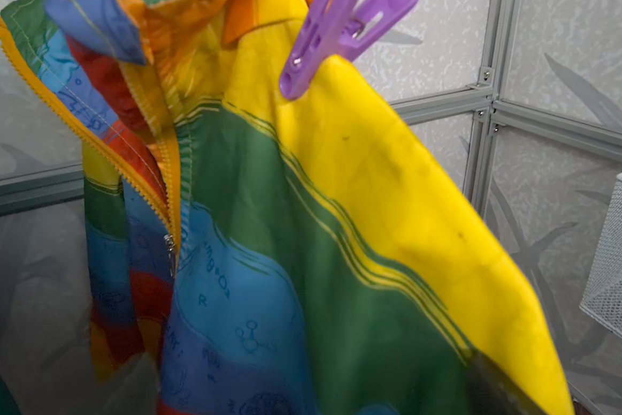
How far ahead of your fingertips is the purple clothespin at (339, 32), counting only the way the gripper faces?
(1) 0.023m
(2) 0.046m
(2)
